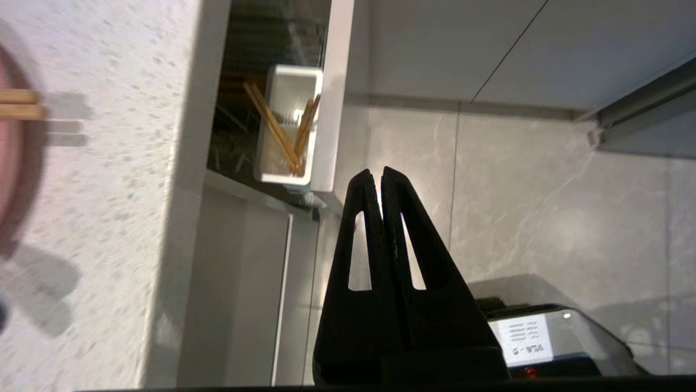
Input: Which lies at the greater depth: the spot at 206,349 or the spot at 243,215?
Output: The spot at 243,215.
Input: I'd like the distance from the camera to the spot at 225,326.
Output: ~38.3 centimeters.
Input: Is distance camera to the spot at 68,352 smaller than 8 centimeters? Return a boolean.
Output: False
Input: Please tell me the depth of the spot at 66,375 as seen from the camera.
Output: ~19.4 centimeters.
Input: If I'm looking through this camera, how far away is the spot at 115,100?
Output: ~22.1 centimeters.
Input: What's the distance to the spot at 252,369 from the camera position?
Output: ~47.7 centimeters.
